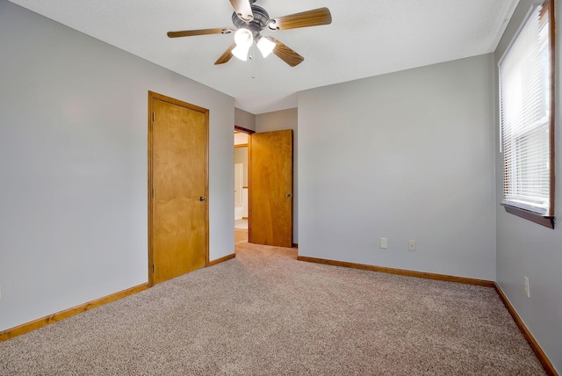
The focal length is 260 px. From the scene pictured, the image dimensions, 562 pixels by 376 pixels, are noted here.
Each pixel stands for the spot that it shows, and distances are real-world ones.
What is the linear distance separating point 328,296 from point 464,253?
1.61 meters

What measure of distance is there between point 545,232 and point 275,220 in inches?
144

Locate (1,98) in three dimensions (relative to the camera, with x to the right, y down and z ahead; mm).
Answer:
(-2030, -647, 1912)

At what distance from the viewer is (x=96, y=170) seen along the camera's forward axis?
2451 mm

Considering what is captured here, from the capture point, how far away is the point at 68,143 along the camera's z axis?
2258 millimetres

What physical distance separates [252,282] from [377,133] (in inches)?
94.2

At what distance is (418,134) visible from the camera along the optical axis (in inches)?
123

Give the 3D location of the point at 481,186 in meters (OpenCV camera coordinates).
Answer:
(2.14, -0.01, 2.81)

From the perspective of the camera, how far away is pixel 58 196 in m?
2.20

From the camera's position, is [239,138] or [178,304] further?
[239,138]

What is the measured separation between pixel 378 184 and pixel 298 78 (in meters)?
1.71

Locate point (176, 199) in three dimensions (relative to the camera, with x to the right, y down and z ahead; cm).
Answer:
(-128, 14, 322)

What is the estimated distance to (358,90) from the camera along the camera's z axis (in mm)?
3467

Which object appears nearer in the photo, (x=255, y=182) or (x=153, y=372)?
(x=153, y=372)

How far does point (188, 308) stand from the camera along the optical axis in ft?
7.79

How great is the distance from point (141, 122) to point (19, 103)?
0.97 metres

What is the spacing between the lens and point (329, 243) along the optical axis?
3.71 meters

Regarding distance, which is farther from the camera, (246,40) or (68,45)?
(68,45)

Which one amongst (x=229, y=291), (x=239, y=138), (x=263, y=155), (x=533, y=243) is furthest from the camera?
(x=239, y=138)

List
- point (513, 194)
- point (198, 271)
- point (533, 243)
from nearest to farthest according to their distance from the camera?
point (533, 243) < point (513, 194) < point (198, 271)

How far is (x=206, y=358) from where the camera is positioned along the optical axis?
168 cm

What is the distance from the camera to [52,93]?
2166 mm

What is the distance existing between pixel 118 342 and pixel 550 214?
286 cm
